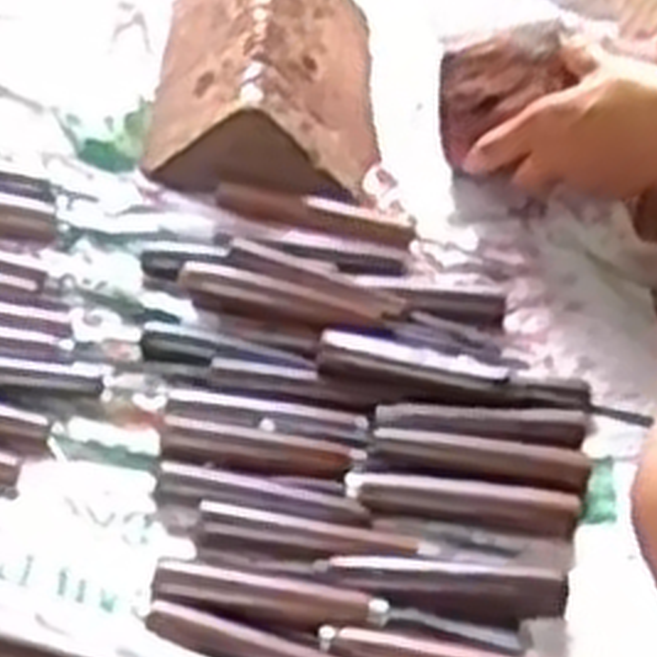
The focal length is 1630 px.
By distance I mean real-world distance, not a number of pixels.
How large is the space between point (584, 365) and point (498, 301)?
5.8cm

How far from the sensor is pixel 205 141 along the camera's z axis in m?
0.951

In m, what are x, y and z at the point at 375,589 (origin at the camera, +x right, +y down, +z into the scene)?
(0.022, 0.123, 0.767)

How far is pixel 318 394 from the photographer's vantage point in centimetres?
84.7

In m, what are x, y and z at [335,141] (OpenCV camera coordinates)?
(0.004, -0.111, 0.982)

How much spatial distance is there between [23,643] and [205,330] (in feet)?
0.751

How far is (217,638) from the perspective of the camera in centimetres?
73.3

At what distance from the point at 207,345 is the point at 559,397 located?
0.186m

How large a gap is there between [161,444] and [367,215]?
0.215 metres

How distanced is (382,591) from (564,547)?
0.098 metres

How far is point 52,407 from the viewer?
0.826 m

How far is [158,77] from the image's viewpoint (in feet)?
3.354

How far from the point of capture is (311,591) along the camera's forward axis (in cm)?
76.0

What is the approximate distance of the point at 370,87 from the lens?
3.474ft

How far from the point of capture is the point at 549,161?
3.056ft

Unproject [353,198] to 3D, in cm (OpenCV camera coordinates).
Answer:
(1.4, -7.5, 96.1)

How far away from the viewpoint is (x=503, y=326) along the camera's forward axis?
0.909m

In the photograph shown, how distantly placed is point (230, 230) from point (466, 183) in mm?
152
